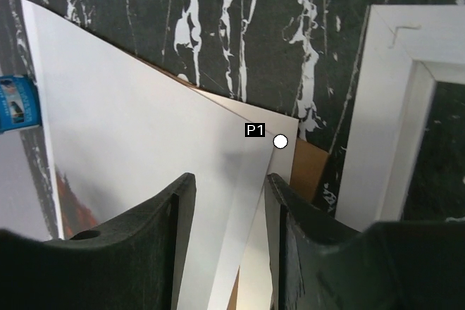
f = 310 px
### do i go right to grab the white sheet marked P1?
yes

